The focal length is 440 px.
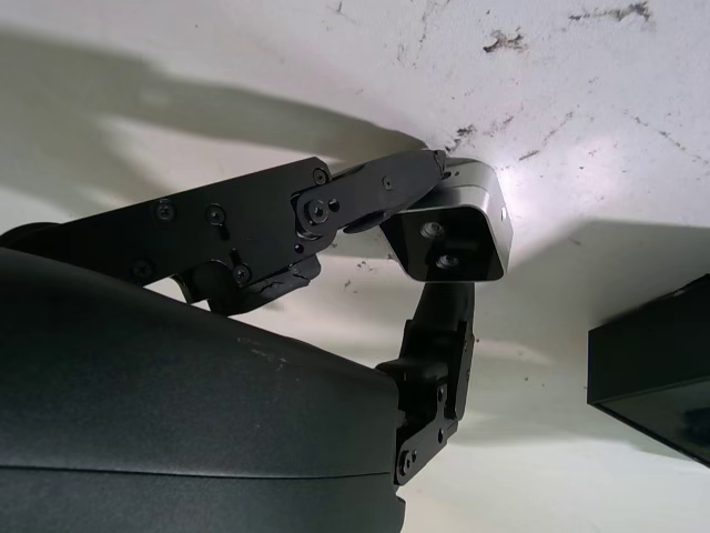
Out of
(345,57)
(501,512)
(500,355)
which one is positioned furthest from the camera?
(501,512)

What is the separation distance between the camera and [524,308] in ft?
0.69

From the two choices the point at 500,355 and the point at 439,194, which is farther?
the point at 500,355

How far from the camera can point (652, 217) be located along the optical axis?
148 millimetres

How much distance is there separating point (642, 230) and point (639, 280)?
0.094 feet

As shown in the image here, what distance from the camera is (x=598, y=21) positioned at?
0.356ft

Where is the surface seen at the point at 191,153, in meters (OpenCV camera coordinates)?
(-0.080, -0.053, 0.201)

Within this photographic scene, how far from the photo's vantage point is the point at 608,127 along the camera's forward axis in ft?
0.42

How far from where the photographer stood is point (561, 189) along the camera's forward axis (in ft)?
0.50

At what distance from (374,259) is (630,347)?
0.12 meters

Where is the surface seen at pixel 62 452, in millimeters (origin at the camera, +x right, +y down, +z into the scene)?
(-32, 20, 46)

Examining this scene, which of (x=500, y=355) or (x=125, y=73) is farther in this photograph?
(x=500, y=355)

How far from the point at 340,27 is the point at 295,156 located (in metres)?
0.06

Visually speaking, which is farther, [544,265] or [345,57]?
[544,265]

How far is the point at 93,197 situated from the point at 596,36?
0.876ft

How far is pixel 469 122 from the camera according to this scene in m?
0.14

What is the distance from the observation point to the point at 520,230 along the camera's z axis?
0.17 meters

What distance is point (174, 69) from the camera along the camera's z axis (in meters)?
0.17

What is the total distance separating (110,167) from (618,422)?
1.109 feet

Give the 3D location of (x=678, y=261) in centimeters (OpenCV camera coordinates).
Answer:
(11.6, -0.2, 15.9)

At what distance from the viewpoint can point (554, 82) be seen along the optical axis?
0.12 meters

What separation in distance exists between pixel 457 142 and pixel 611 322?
0.11 metres

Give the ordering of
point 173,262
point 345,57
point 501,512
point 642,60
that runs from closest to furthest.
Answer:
1. point 173,262
2. point 642,60
3. point 345,57
4. point 501,512
